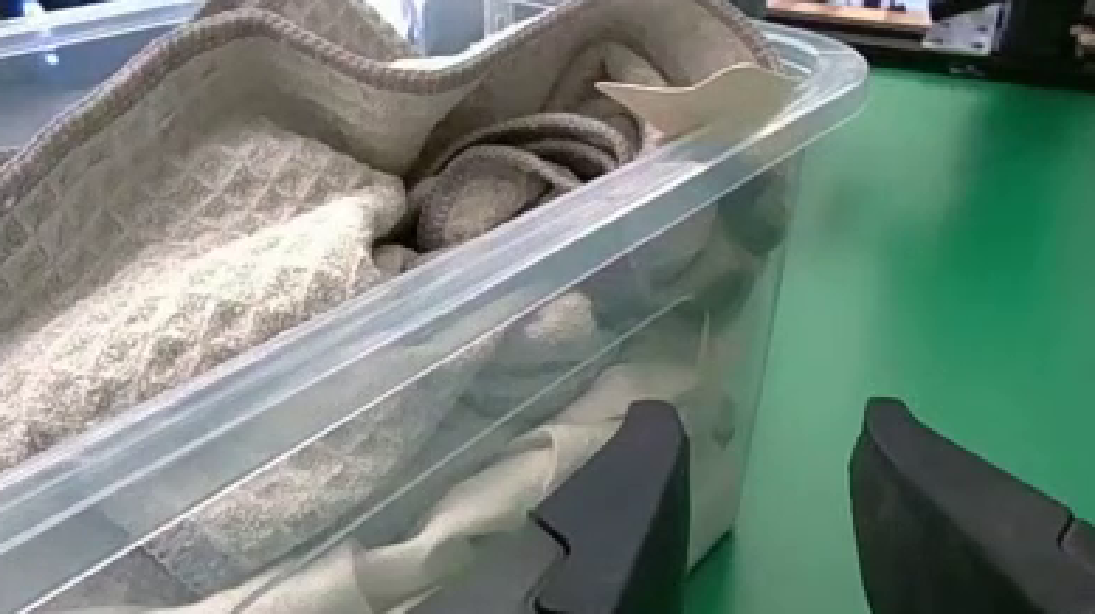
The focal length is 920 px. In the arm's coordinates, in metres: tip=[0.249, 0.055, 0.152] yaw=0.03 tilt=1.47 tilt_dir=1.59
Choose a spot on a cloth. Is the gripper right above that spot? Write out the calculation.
Cloth: at (226, 195)
Going straight down, the gripper lands: below the picture
Error right in the picture ≈ -0.102 m
Error up in the picture ≈ 0.083 m
Picture right, in the arm's axes = (cos(yaw), sin(yaw)) = (cos(0.03), sin(0.03)) = (1.000, 0.030)
Picture up, in the arm's axes = (-sin(yaw), cos(yaw)) = (-0.030, 1.000)
Move = error right × picture right + error up × picture up = -0.102 × (1.000, 0.030) + 0.083 × (-0.030, 1.000) = (-0.104, 0.080) m
Target = tip + move = (0.249, 0.055) + (-0.104, 0.080) = (0.145, 0.135) m
Distance to move = √((-0.104)² + 0.080²) = 0.131 m
Lined up (within 0.02 m)? 0.131 ≥ 0.02, so no
